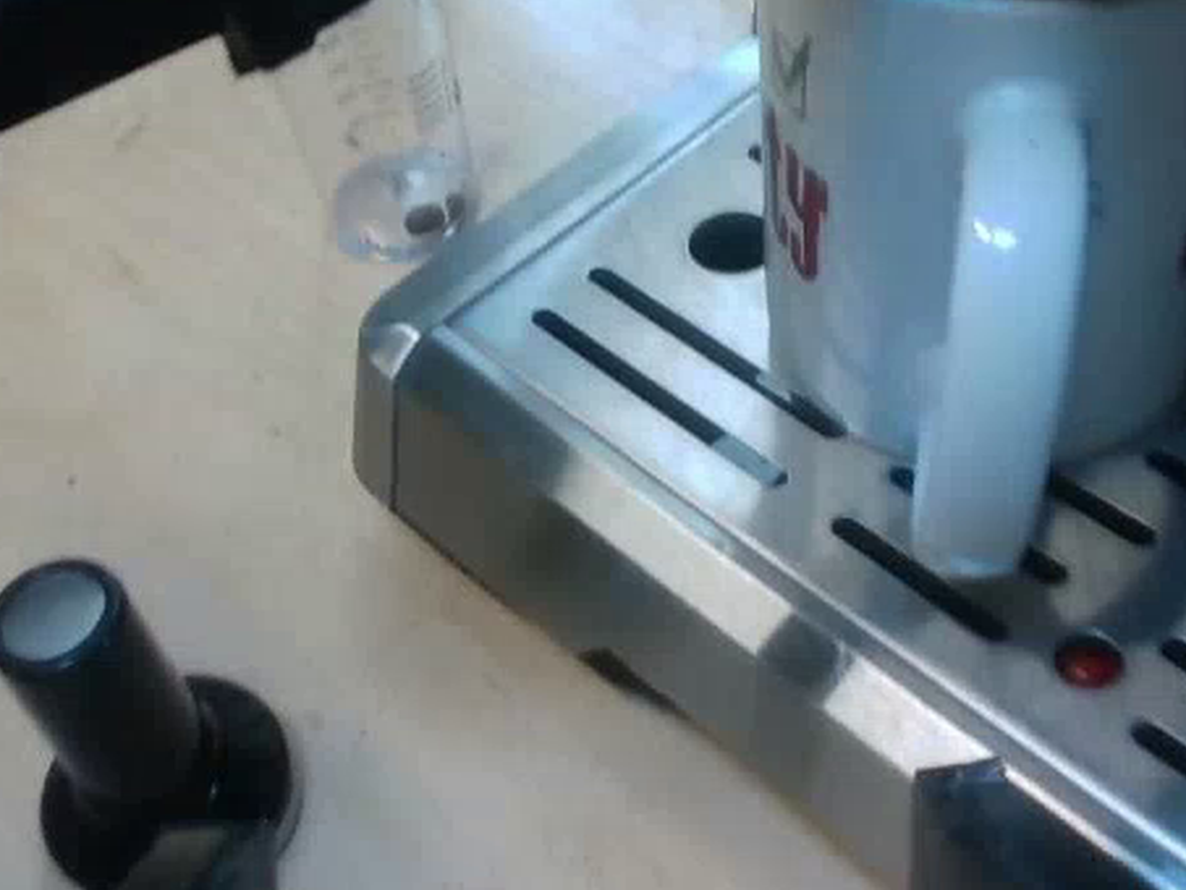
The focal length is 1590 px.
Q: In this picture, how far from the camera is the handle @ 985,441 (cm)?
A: I'd estimate 21.6 cm.
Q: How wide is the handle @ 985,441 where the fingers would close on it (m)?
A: I'd say 0.016 m.
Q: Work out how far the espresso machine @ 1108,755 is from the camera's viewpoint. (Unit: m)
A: 0.251 m.
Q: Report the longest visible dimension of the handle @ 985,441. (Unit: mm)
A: 69 mm or so.
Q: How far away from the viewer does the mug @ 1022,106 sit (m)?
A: Depth: 0.212 m.
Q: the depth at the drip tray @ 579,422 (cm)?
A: It's about 30.2 cm away.
